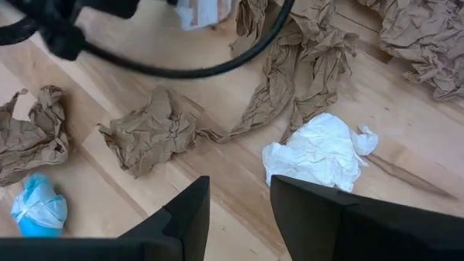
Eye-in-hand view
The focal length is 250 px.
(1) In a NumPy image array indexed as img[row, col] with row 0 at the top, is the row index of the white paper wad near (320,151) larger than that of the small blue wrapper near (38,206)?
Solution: No
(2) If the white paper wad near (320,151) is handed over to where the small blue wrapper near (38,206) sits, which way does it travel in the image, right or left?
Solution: Left
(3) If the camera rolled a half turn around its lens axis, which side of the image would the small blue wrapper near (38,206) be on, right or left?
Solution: Right
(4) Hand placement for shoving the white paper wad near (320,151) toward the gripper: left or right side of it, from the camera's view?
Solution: Right
